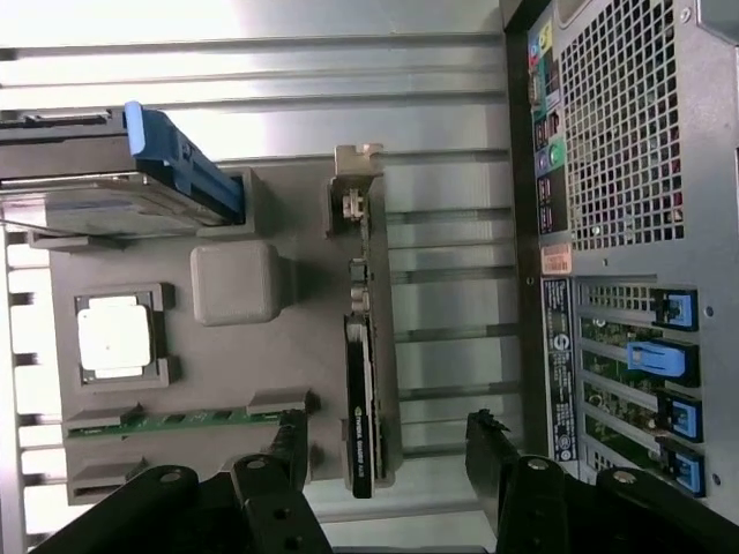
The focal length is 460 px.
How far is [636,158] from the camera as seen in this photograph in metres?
0.20

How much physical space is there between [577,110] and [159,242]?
0.858 ft

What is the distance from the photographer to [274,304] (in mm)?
162

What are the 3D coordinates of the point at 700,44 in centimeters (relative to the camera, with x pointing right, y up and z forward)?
(11.6, 8.3, 15.7)

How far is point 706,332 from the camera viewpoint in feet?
0.53

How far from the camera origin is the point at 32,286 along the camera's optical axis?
0.30 metres

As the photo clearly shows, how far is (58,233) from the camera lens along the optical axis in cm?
25.1

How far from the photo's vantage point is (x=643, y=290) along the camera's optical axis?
201mm

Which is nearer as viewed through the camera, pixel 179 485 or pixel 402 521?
pixel 179 485

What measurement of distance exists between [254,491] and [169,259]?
0.24 m

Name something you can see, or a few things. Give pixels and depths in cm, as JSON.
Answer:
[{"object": "holder tray", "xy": [260, 358], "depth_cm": 29.9}, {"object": "gpu", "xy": [361, 392], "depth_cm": 22.8}]

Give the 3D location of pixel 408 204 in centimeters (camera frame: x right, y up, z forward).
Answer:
(2.7, 5.3, 31.2)

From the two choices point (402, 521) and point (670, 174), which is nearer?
point (670, 174)

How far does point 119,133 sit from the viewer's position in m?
0.15

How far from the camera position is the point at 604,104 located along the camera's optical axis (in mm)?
216

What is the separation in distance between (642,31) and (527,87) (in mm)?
109

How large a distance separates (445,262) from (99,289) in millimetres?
224

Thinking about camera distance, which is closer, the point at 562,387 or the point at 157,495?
the point at 157,495
